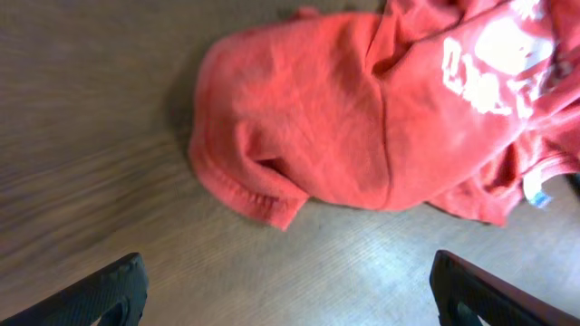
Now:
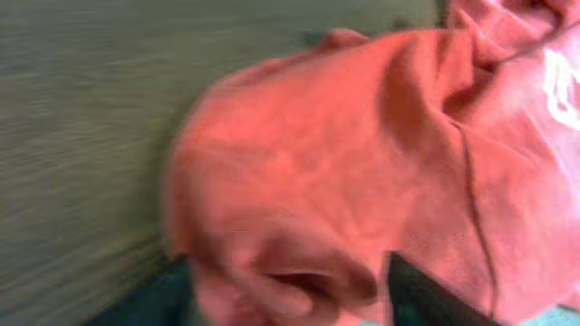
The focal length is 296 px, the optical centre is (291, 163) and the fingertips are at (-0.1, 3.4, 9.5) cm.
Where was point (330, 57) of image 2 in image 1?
[297, 24]
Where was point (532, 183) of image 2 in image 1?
[423, 125]
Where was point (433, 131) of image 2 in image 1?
[364, 84]
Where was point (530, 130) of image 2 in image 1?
[428, 92]
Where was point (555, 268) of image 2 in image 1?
[433, 177]
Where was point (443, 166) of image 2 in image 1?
[368, 107]
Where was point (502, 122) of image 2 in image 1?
[410, 84]
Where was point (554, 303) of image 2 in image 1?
[426, 198]
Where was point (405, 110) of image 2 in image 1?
[347, 67]
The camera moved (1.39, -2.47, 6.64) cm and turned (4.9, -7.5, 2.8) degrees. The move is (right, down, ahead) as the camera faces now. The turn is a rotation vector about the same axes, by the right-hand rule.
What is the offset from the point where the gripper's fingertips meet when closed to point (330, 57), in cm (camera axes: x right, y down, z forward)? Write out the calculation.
Match in image 1: (297, 24)
Lens distortion: small
Corrected for the turn = (297, 24) rotated by (-4.9, 7.5, -2.8) degrees = (329, 52)
Disparity in y = 52 - 57 = -5 px, too small to triangulate
Depth by eye: about 13.8 cm
Right of the camera = (x - centre x) * depth / focal length = (330 - 291) * 13.8 / 296 = 1.8 cm
Down from the camera = (y - centre y) * depth / focal length = (57 - 163) * 13.8 / 296 = -4.9 cm
Offset = (right, down, depth) - fingertips = (1.8, -4.9, 13.8) - (-0.1, 3.4, 9.5) = (1.9, -8.3, 4.3) cm
Would closing now pinch that exact spot? no
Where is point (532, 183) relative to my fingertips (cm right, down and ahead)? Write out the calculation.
Match in image 1: (423, 125)
Lens distortion: small
Corrected for the turn = (423, 125) rotated by (-4.9, 7.5, -2.8) degrees = (470, 141)
Disparity in x = 470 - 532 = -62 px
Pixels from centre = 470 - 291 = 179 px
Depth = (focal length * move right - pixels from centre * move ahead) / disparity = (296 * 1.39 - 179 * 6.64) / (-62) = (411.44 - 1188.56) / (-62) = -777.12 / (-62) = 12.5 cm
Right of the camera = (x - centre x) * depth / focal length = (532 - 291) * 12.5 / 296 = 10.2 cm
Down from the camera = (y - centre y) * depth / focal length = (183 - 163) * 12.5 / 296 = 0.8 cm
Offset = (right, down, depth) - fingertips = (10.2, 0.8, 12.5) - (-0.1, 3.4, 9.5) = (10.3, -2.6, 3.0) cm
Would closing now pinch that exact spot? no
